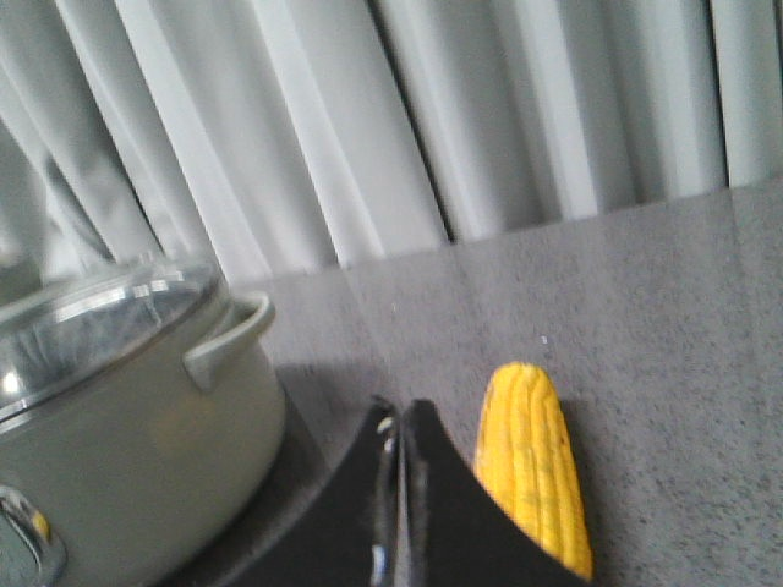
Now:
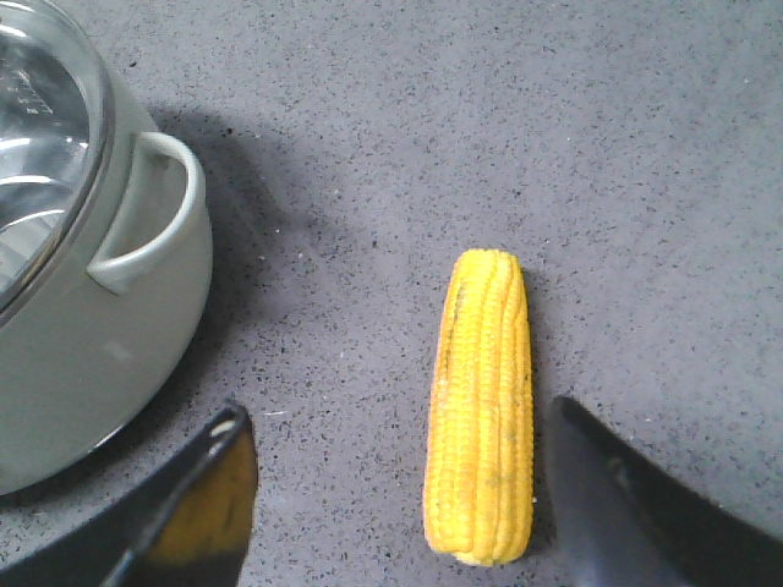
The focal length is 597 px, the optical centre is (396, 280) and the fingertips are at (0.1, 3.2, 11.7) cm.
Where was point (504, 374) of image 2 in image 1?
[536, 431]
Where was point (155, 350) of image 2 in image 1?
[227, 471]
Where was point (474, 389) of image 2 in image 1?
[507, 441]
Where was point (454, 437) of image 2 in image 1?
[491, 477]
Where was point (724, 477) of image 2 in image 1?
out of view
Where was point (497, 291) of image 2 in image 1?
[523, 382]
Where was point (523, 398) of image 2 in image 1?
[559, 451]
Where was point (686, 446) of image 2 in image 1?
[761, 498]
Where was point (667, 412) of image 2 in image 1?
[731, 474]
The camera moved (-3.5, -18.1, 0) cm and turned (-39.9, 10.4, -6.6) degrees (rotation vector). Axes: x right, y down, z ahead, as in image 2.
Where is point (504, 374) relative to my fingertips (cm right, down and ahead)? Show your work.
Same point in image 1: (536, 431)
Lens distortion: small
With the camera's turn undone = (536, 431) rotated by (39.9, -10.4, 6.6) degrees = (433, 4)
Shift in y = 4 - 374 = -370 px
Pixels from centre = 4 - 280 = -276 px
Depth = (focal length × move down - pixels from centre × move ahead) / shift = (597 × (-18.1) - (-276) × 0) / (-370) = (-10805.7 - 0) / (-370) = -10805.7 / (-370) = 29.2 cm
Right of the camera = (x - centre x) × depth / focal length = (504 - 396) × 29.2 / 597 = 5.3 cm
Down from the camera = (y - centre y) × depth / focal length = (374 - 280) × 29.2 / 597 = 4.6 cm
From the fingertips = (right, down, depth) - fingertips = (5.3, 4.6, 29.2) - (0.1, 3.2, 11.7) = (5.2, 1.4, 17.5) cm
Would closing now pinch that exact spot? no
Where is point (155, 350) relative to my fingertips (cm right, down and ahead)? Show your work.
Same point in image 1: (227, 471)
Lens distortion: small
With the camera's turn undone = (227, 471) rotated by (39.9, -10.4, 6.6) degrees = (91, 3)
Shift in y = 3 - 350 = -347 px
Pixels from centre = 3 - 280 = -277 px
Depth = (focal length × move down - pixels from centre × move ahead) / shift = (597 × (-18.1) - (-277) × 0) / (-347) = (-10805.7 - 0) / (-347) = -10805.7 / (-347) = 31.1 cm
Right of the camera ≈ -12.4 cm
Down from the camera ≈ 3.6 cm
From the fingertips = (right, down, depth) - fingertips = (-12.4, 3.6, 31.1) - (0.1, 3.2, 11.7) = (-12.5, 0.4, 19.4) cm
Would closing now pinch that exact spot? no
